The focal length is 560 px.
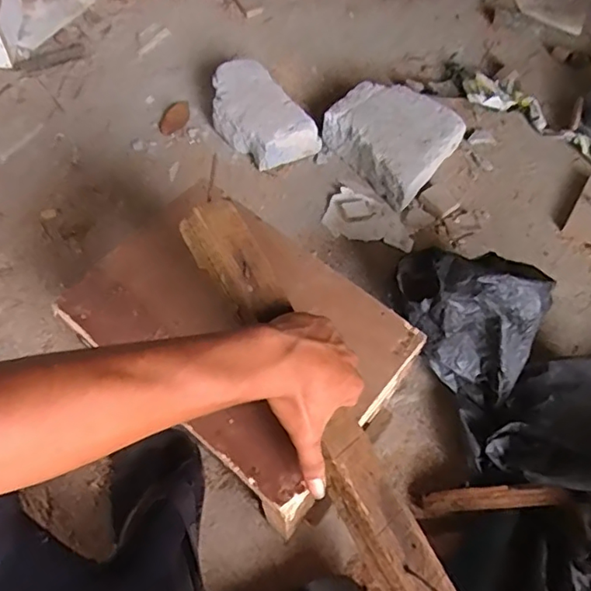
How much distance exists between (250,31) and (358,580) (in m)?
0.990

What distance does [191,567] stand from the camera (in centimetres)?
62.3

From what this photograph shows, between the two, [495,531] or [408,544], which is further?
[495,531]

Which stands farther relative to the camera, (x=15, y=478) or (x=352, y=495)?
(x=352, y=495)

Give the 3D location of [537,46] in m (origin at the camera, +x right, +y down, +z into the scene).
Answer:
(0.481, -0.495, 1.115)

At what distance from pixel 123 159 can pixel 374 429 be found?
0.619 metres

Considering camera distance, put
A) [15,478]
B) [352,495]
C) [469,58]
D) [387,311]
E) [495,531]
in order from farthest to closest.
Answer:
[469,58] > [495,531] > [387,311] > [352,495] > [15,478]

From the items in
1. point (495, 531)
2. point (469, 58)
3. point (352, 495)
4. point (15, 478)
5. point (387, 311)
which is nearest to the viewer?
point (15, 478)

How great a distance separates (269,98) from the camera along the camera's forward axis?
3.075 feet

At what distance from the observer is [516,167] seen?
0.967m

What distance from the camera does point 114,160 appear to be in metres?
0.963

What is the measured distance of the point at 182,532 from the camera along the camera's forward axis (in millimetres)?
611

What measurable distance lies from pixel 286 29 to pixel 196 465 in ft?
2.805

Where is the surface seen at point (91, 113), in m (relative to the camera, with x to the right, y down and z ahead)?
(-0.373, -0.332, 1.027)

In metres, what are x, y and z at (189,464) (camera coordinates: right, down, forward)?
(-0.123, 0.198, 0.656)

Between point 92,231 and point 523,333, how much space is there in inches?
26.14

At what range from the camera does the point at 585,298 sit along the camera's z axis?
841mm

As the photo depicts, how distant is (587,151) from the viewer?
0.969 meters

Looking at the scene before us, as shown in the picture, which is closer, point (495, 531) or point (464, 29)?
point (495, 531)

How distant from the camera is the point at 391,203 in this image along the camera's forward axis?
0.902 m

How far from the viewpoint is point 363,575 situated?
65.9 centimetres

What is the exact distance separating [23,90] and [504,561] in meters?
1.064

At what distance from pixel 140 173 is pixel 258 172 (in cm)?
20.2
